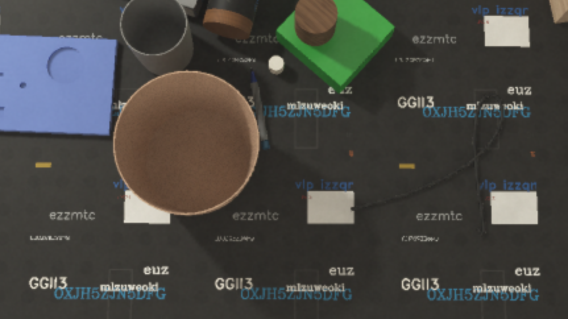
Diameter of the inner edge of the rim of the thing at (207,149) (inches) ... 5
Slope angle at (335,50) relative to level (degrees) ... 0
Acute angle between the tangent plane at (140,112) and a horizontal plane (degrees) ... 84
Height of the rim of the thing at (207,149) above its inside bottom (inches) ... 5
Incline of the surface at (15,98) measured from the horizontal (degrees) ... 0
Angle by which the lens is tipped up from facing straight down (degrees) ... 9
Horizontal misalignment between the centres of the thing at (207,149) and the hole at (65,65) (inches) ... 7
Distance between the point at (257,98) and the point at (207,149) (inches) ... 3
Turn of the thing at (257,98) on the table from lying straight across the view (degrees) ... 80
